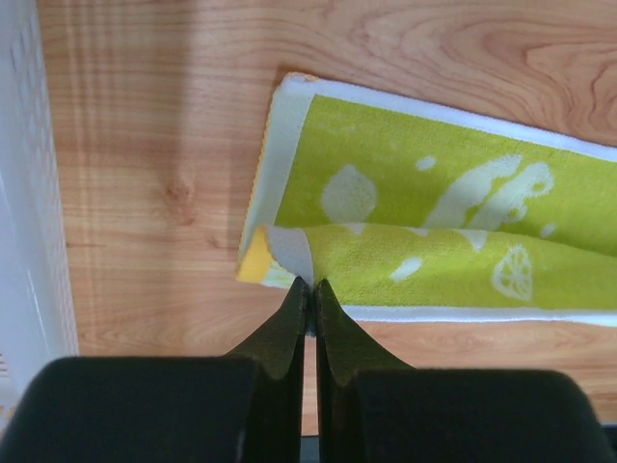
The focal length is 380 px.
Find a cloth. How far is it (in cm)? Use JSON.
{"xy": [436, 212], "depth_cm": 21.0}
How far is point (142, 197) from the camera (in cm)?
18.5
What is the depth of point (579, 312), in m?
0.214
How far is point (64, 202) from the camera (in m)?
0.182
